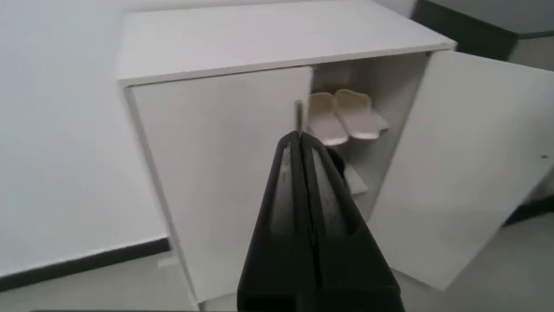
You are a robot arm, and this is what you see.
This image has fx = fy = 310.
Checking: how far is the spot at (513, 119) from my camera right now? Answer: 48.5 centimeters
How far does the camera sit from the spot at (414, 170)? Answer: 61.8 centimeters
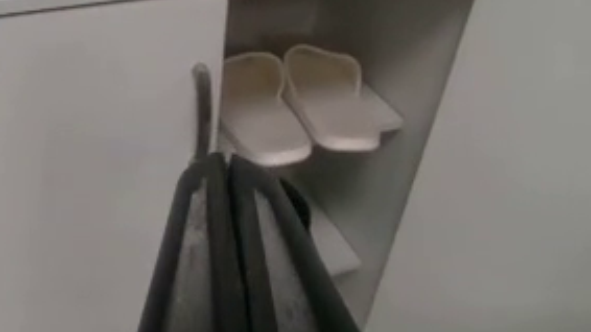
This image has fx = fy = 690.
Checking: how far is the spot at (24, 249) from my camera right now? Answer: 46.9 centimeters
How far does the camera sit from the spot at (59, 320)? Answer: 53.3 centimeters
